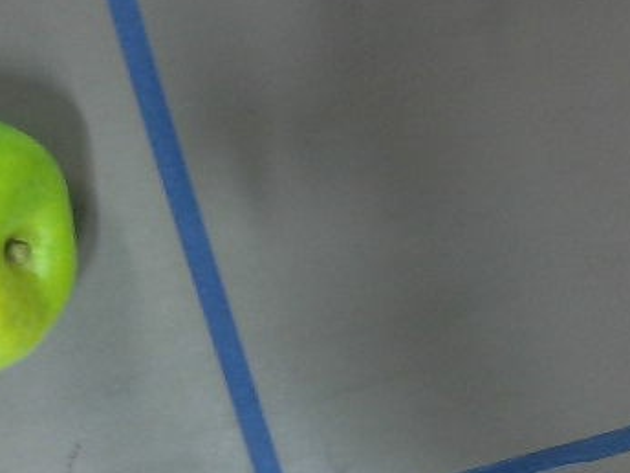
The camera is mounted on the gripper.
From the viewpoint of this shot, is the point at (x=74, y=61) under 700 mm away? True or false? true
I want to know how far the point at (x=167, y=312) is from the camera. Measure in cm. 31.2 cm
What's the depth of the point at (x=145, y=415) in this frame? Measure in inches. 12.5 in
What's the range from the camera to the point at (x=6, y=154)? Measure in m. 0.251 m
